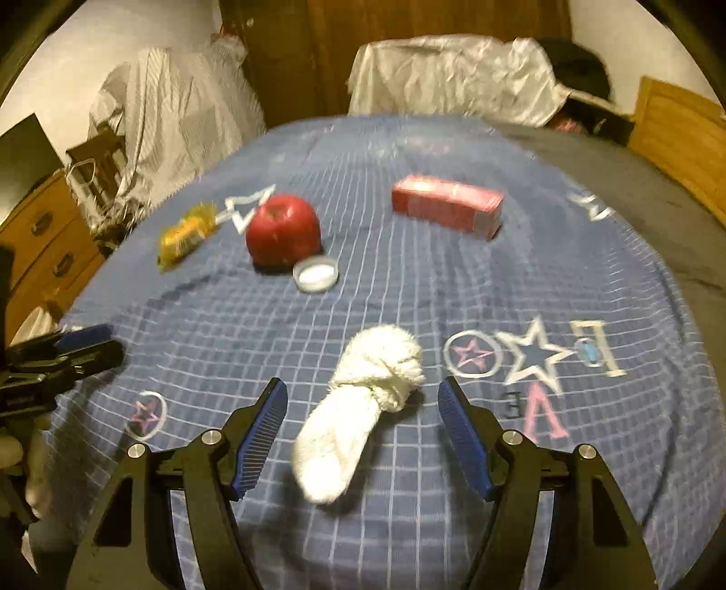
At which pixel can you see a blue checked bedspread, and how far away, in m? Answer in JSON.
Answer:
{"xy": [409, 291], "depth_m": 0.213}

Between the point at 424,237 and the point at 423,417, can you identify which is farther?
the point at 424,237

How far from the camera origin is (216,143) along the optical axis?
1168 mm

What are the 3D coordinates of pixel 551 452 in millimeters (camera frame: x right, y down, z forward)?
(60, 45, 65)

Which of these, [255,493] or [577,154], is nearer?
[255,493]

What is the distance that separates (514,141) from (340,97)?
4.576 feet

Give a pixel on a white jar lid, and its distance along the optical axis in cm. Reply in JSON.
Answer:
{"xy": [316, 273], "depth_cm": 23.3}

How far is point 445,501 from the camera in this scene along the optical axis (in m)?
0.109

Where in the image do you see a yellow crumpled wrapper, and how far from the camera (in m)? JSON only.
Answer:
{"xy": [182, 236], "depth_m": 0.297}

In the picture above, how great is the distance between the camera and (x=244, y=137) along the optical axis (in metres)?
1.462

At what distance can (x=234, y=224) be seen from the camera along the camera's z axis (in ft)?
1.104

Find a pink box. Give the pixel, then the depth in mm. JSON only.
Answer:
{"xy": [449, 209], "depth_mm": 257}

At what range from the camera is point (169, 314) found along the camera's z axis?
224mm

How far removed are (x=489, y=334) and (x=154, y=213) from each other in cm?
64.8

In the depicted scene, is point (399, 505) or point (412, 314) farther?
point (412, 314)

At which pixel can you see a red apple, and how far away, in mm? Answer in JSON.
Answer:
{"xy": [284, 236], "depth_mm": 229}

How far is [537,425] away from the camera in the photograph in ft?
0.416

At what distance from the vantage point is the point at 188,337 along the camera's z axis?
7.92 inches

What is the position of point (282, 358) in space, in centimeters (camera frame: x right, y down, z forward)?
(-5.3, 3.2, 18.0)

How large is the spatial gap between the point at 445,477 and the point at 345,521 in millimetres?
54

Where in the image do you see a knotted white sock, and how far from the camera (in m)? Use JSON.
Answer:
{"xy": [359, 409], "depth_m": 0.116}

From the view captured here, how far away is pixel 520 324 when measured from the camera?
178mm

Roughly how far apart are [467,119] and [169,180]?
49.92 inches
